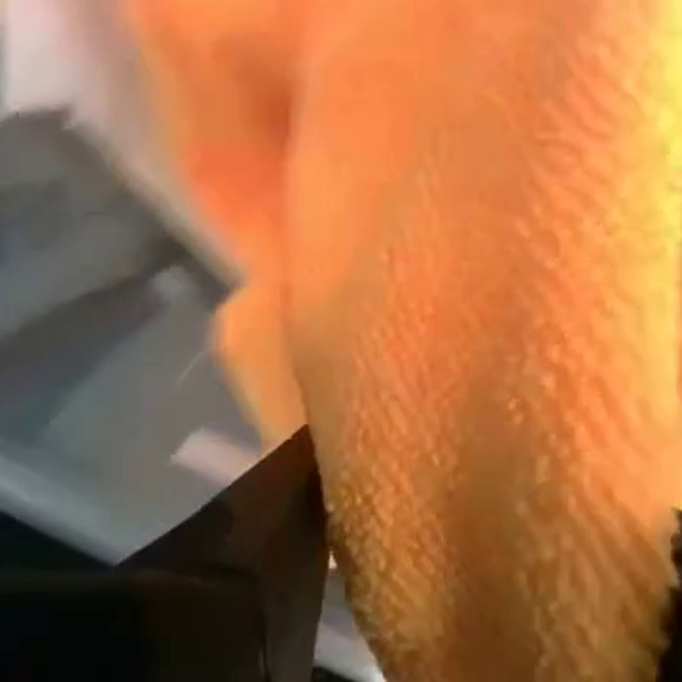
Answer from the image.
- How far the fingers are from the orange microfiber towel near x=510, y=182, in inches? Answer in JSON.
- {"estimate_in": 2.1}
